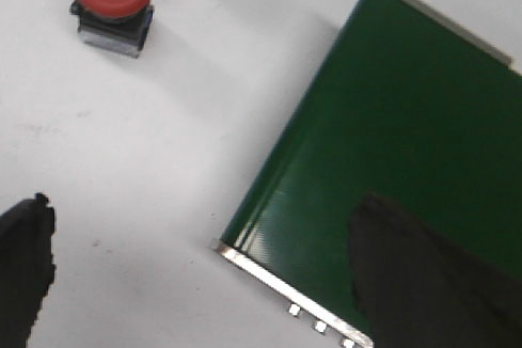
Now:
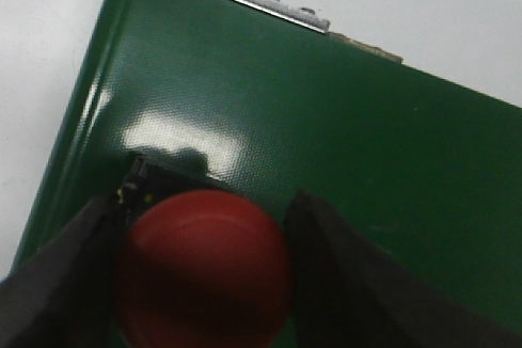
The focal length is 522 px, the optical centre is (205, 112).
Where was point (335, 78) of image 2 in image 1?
[507, 99]
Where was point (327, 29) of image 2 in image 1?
[505, 64]
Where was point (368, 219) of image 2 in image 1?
[518, 208]
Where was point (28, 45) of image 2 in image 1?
[257, 45]
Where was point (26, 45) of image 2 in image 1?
[255, 45]
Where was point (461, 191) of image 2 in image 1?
out of view
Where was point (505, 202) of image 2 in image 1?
out of view
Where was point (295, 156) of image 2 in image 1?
[471, 146]
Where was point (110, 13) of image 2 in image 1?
[358, 18]
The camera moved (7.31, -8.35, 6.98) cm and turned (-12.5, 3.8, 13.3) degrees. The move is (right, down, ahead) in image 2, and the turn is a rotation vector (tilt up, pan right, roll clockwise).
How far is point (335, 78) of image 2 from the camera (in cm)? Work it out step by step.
In image 1: (507, 99)
Lens distortion: small
Corrected for the turn = (507, 99) rotated by (12.5, -3.8, -13.3) degrees = (450, -81)
Parallax in y = -81 - 78 = -159 px
Pixels from centre = -81 - 112 = -193 px
Depth = (focal length * move down - pixels from centre * move ahead) / parallax = (522 * (-8.35) - (-193) * 6.98) / (-159) = (-4358.7 - (-1347.14)) / (-159) = -3011.56 / (-159) = 18.9 cm
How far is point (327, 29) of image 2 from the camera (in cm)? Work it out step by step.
In image 1: (505, 64)
Lens distortion: small
Corrected for the turn = (505, 64) rotated by (12.5, -3.8, -13.3) degrees = (444, -117)
Parallax in y = -117 - 29 = -146 px
Pixels from centre = -117 - 112 = -229 px
Depth = (focal length * move down - pixels from centre * move ahead) / parallax = (522 * (-8.35) - (-229) * 6.98) / (-146) = (-4358.7 - (-1598.42)) / (-146) = -2760.28 / (-146) = 18.9 cm
